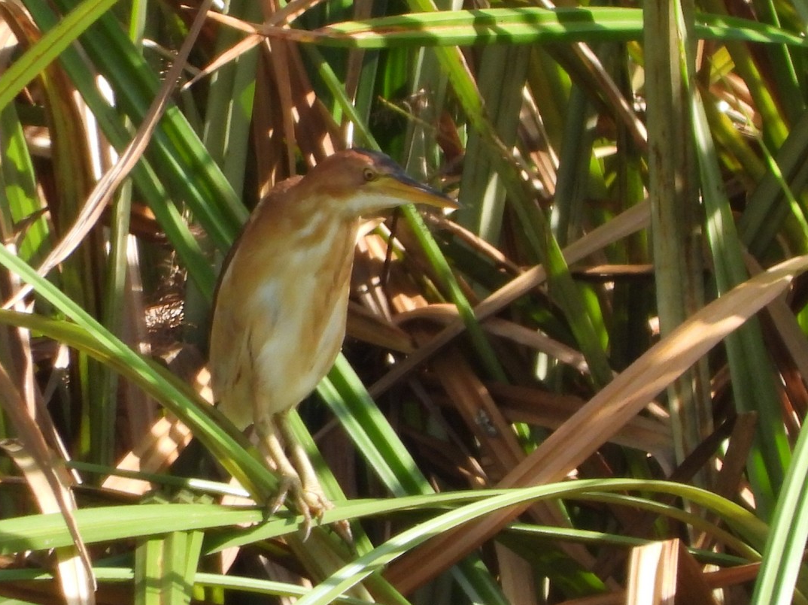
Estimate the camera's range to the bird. 1000 mm.
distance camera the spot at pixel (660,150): 919 mm.
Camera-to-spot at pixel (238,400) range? 1042 mm.
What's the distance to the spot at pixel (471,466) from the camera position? 983 mm.
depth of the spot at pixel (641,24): 933 mm.
